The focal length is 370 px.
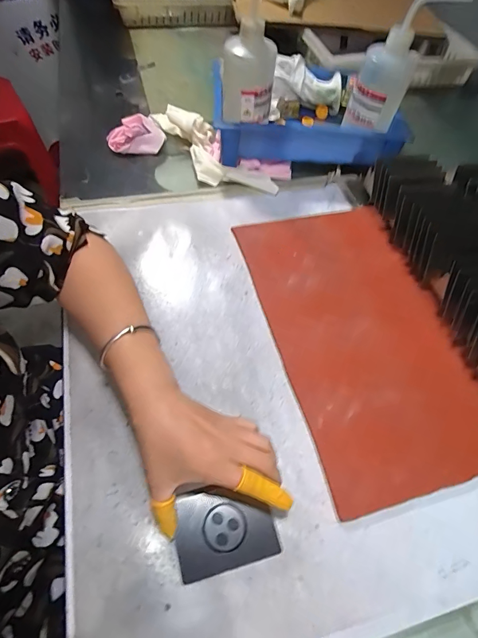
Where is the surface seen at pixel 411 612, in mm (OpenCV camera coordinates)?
(143, 243, 306)

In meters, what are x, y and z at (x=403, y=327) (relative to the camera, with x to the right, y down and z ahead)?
(0.201, 0.010, 0.452)

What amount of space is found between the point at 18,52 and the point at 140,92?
3.170 ft

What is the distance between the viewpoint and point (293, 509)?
33.9 centimetres

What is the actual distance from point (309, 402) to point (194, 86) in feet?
2.410

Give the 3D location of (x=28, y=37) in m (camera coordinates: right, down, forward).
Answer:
(-0.775, -1.038, 1.366)

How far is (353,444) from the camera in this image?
37.1 centimetres

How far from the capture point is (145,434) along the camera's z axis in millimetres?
309

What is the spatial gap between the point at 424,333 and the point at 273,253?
0.220m

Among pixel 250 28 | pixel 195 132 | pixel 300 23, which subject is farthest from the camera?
pixel 300 23

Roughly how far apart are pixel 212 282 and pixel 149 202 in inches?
7.16

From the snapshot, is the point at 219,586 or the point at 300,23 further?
the point at 300,23

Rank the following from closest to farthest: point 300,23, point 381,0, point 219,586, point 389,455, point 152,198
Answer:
1. point 219,586
2. point 389,455
3. point 152,198
4. point 300,23
5. point 381,0

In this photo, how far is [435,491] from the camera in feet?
1.180

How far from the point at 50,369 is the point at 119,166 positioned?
133.9 centimetres

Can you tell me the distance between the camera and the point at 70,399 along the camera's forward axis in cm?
37.6

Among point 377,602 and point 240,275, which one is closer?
point 377,602

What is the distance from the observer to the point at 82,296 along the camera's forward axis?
13.96 inches

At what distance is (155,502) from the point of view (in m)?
0.308

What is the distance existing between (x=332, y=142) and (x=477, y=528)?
20.33 inches

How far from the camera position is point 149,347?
34.1cm

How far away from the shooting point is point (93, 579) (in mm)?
296

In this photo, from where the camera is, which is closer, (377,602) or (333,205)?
(377,602)
